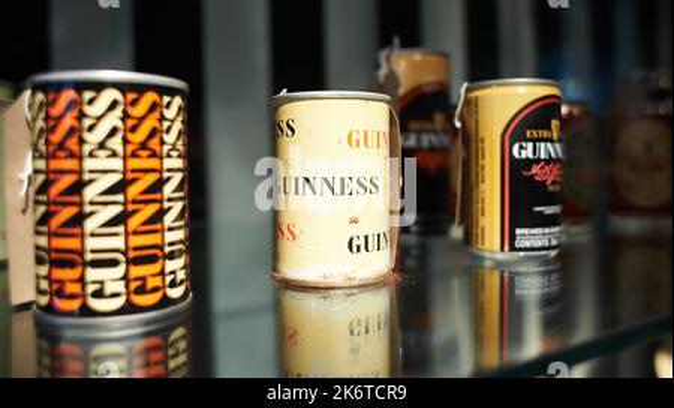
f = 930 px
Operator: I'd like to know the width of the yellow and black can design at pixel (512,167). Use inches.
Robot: 2.3 inches
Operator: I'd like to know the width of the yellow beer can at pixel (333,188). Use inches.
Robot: 2.3 inches
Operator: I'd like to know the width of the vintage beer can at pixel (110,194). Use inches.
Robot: 2.7 inches
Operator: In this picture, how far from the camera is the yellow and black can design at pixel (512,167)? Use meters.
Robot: 0.542 meters
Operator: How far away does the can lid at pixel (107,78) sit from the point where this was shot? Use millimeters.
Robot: 419 millimeters
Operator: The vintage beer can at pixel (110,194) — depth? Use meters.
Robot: 0.423 meters
